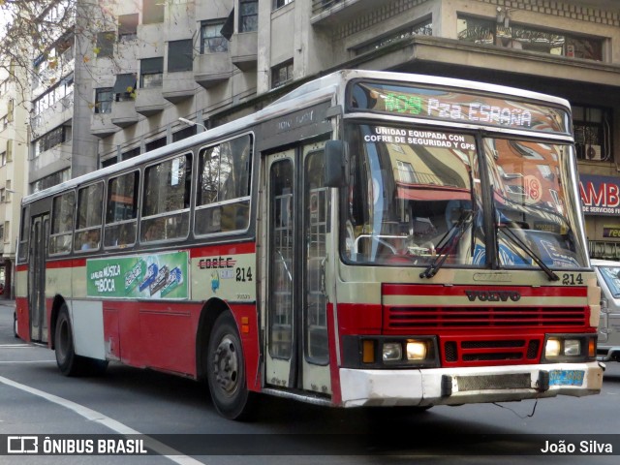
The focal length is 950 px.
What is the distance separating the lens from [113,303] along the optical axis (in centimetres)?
1264

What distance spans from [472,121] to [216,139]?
127 inches

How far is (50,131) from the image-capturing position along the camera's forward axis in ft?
201

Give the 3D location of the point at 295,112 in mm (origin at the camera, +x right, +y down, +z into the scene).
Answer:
(-126, -1076, 8562)

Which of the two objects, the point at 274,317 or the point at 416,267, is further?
the point at 274,317

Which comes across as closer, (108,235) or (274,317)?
(274,317)

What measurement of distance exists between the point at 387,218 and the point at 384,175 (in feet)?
1.14

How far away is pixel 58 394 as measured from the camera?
472 inches

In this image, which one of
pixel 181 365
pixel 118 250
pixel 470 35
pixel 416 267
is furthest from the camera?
pixel 470 35

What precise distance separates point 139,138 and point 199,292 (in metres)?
37.0

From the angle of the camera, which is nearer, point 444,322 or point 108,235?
point 444,322

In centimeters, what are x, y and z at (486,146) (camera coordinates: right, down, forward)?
(150, -73, 805)

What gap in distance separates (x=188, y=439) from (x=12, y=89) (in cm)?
6540

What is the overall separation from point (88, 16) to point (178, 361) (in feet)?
24.5

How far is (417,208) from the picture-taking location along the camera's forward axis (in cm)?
755

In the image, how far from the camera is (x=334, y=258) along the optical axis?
753 cm

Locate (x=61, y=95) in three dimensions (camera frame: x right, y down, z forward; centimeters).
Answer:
(-1539, -849, 5900)

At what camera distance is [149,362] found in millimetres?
11500

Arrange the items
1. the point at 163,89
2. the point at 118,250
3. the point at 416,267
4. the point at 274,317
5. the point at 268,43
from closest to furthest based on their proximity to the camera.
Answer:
the point at 416,267 → the point at 274,317 → the point at 118,250 → the point at 268,43 → the point at 163,89

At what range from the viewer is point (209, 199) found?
1023 centimetres

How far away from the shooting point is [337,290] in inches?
295

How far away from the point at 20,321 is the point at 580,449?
11.5 meters

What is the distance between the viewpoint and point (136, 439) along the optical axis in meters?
8.47
